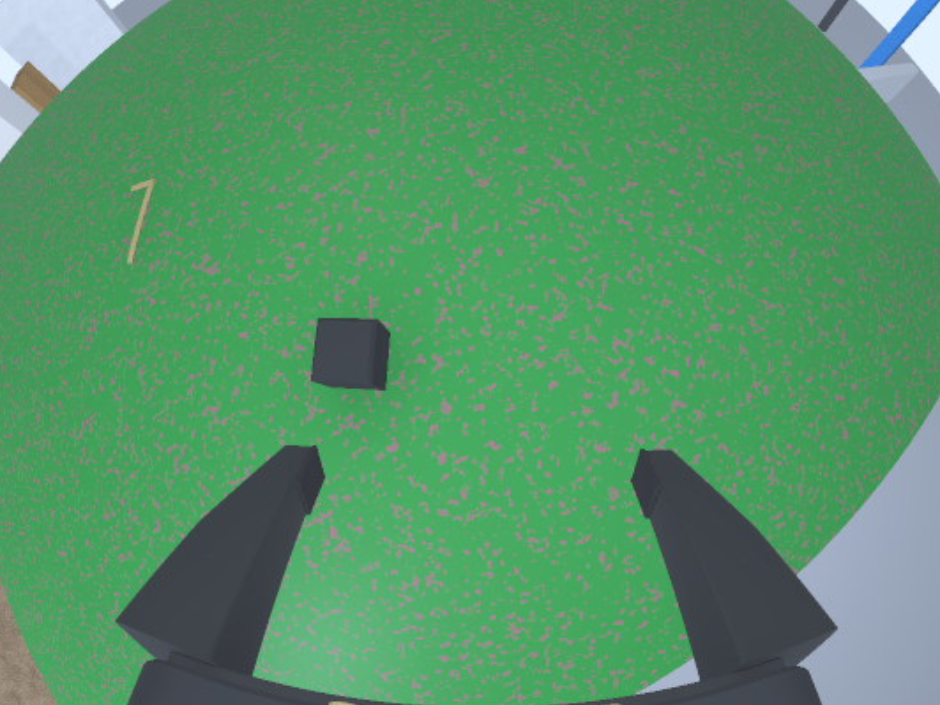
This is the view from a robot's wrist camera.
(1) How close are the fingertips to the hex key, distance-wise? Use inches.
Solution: 10.0 in
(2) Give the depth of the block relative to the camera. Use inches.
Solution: 5.9 in
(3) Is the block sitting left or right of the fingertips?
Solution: left
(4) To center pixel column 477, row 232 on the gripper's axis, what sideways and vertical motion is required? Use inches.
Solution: 0.0 in to the left; 1.6 in up
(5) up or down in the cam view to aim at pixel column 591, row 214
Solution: up
